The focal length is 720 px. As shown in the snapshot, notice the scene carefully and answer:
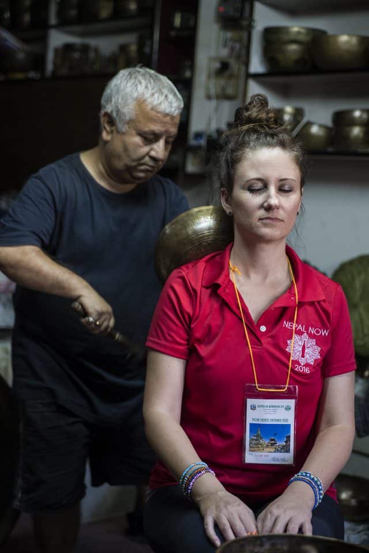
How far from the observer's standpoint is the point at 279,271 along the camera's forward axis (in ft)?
4.94

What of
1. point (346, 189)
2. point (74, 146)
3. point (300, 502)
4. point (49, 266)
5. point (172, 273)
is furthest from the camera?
point (74, 146)

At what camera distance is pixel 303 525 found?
4.06ft

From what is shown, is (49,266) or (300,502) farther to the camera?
(49,266)

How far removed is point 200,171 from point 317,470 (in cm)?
256

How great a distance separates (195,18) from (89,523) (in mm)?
2585

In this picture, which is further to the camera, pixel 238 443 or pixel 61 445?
pixel 61 445

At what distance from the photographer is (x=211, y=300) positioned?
1.45 m

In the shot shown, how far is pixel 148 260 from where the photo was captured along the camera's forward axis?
2.08 metres

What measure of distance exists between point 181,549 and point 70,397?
855 millimetres

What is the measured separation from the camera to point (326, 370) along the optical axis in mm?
1443

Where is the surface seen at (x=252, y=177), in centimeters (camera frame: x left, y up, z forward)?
(-14, 20, 144)

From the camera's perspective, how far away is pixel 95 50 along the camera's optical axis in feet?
14.3

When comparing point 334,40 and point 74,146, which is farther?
point 74,146

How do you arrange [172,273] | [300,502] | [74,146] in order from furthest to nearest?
[74,146] → [172,273] → [300,502]

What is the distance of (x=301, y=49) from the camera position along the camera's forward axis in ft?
10.4

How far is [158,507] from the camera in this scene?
4.59ft

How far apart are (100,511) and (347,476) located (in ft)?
3.51

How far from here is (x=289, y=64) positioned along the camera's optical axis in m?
3.21

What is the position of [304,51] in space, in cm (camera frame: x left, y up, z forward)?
(-53, 99, 316)

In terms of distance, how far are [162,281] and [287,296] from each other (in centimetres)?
41

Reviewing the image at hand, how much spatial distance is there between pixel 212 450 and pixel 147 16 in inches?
125

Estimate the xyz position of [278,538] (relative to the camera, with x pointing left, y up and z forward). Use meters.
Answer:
(-0.14, -0.39, 1.07)
